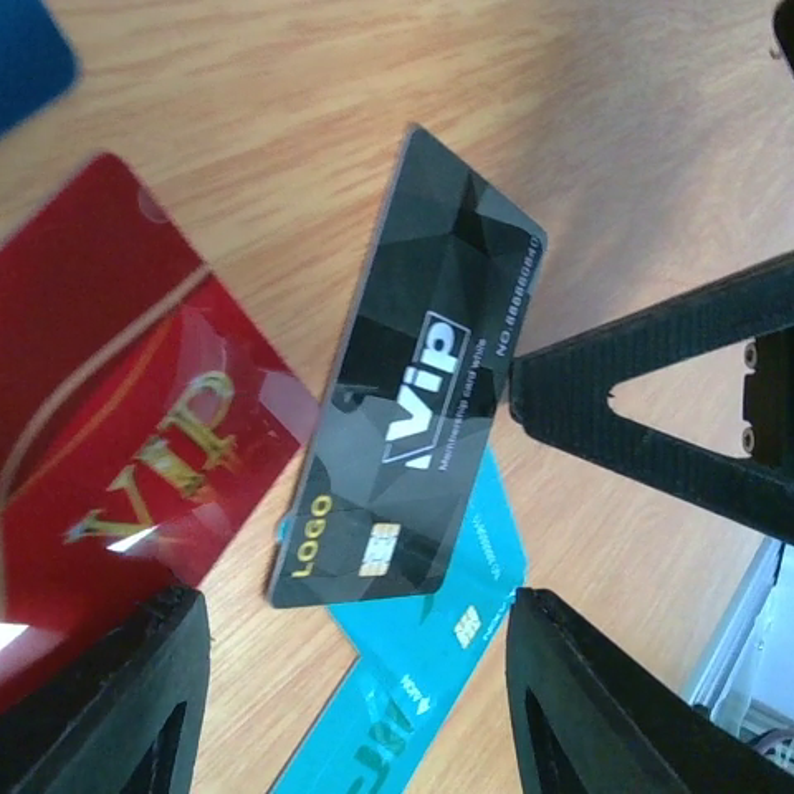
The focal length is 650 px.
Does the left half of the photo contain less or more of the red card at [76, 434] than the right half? more
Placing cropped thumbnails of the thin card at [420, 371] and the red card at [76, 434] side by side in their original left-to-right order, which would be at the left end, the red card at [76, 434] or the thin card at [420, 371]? the red card
